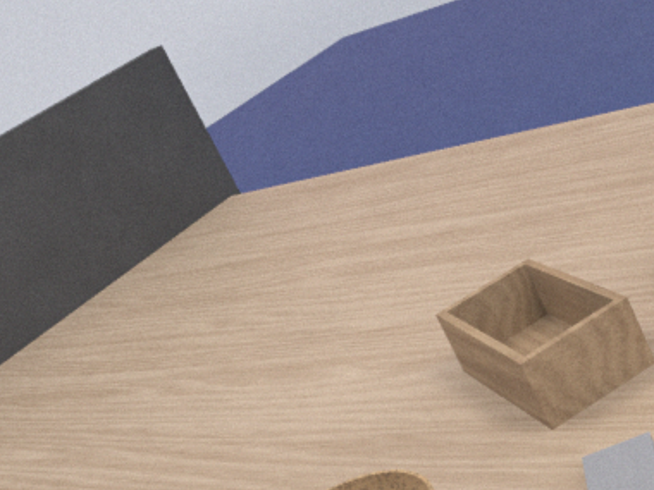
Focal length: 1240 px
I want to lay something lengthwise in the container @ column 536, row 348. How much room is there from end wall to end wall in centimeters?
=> 9.0 cm
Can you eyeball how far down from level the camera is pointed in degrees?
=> 16°
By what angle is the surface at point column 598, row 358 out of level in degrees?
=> 90°
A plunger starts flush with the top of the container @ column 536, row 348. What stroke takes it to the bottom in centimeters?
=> 3.0 cm
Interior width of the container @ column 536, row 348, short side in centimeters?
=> 4.7 cm
